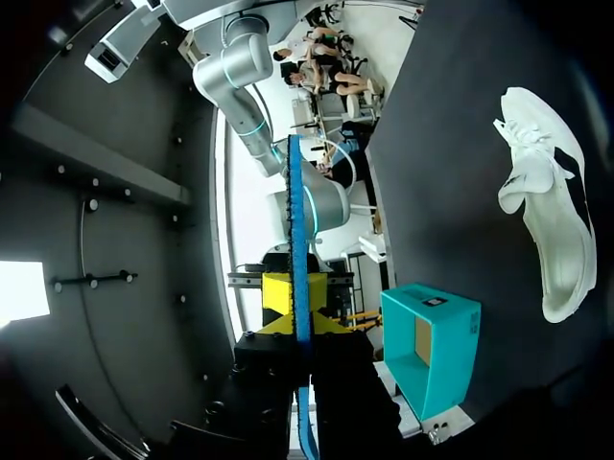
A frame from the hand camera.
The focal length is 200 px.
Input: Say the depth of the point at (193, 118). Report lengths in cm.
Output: Around 307.9 cm.
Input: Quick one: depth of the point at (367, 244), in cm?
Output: Around 271.1 cm.
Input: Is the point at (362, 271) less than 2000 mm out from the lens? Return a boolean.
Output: False
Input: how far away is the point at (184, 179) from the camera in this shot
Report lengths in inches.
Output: Around 117.6 in.
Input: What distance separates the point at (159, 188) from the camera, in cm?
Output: Around 212.6 cm.
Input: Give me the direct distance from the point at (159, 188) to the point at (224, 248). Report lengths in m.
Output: Around 1.338 m.
